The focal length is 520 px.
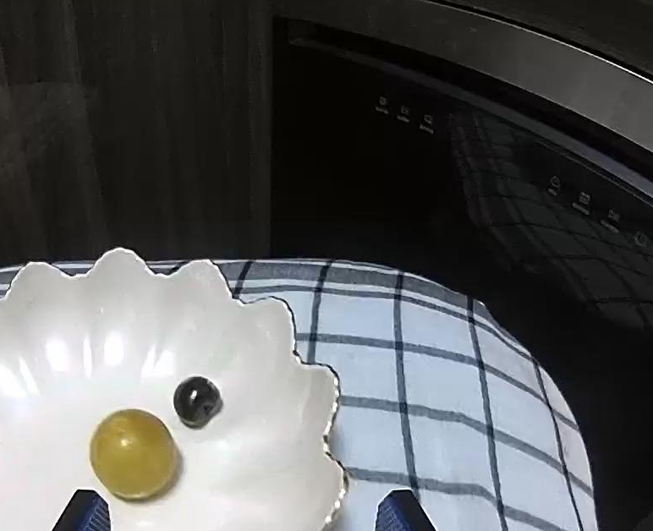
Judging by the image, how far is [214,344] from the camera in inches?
12.56

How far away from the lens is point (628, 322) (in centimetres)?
38.4

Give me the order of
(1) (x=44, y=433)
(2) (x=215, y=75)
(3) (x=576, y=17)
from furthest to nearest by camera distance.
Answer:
1. (2) (x=215, y=75)
2. (3) (x=576, y=17)
3. (1) (x=44, y=433)

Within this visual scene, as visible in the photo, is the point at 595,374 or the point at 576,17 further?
the point at 595,374

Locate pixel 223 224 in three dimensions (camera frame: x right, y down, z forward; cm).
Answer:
(-14.4, -6.0, 73.2)

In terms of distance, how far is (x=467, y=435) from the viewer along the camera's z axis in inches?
12.36

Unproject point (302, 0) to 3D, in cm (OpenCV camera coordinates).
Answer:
(-1.5, -29.2, 51.9)

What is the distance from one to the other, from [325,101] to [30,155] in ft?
1.056

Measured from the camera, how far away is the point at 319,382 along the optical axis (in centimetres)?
26.6

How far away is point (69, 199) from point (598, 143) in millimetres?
531

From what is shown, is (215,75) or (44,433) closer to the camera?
(44,433)

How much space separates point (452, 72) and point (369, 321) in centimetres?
23.5

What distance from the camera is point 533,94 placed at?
15.14 inches

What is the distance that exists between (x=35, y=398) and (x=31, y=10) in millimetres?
373

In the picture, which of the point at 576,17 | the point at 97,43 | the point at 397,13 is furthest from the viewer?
the point at 97,43

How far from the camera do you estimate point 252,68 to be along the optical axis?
623 millimetres

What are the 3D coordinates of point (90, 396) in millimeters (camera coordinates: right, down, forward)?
(-154, 84, 309)

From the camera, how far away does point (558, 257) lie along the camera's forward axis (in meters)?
0.422

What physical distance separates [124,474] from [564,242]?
1.233 ft

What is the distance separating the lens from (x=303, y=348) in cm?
36.9

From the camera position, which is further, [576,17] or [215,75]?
[215,75]

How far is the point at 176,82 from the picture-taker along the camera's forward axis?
1.864 feet
